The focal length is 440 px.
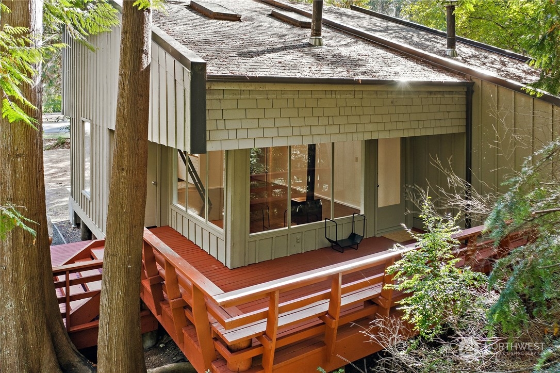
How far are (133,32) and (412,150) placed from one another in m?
5.85

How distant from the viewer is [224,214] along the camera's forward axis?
6941mm

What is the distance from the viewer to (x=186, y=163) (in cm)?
816

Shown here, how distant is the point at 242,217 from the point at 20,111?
4132mm

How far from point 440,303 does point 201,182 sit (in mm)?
4607

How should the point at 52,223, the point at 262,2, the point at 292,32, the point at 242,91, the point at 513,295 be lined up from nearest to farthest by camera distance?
the point at 513,295
the point at 242,91
the point at 292,32
the point at 262,2
the point at 52,223

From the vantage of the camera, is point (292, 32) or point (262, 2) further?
point (262, 2)

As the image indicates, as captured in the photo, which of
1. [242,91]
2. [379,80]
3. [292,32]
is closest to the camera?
[242,91]

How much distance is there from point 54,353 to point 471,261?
505cm

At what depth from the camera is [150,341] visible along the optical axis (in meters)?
6.40

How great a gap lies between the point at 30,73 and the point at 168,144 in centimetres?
178

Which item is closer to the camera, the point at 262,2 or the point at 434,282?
the point at 434,282

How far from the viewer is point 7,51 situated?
4.60m

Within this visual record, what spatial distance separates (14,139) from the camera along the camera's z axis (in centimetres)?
498

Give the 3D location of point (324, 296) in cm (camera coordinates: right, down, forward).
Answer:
(45, 112, 453)

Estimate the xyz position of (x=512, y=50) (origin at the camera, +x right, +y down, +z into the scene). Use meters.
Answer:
(8.44, -4.95, 16.16)

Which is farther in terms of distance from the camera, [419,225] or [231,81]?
[419,225]

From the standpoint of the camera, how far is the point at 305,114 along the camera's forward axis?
584cm

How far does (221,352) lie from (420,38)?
9567 mm

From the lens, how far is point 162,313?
5566mm

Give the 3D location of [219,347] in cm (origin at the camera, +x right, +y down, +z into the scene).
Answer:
(-58, 155, 429)

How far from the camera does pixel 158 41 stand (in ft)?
18.5

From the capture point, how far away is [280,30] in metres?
8.63
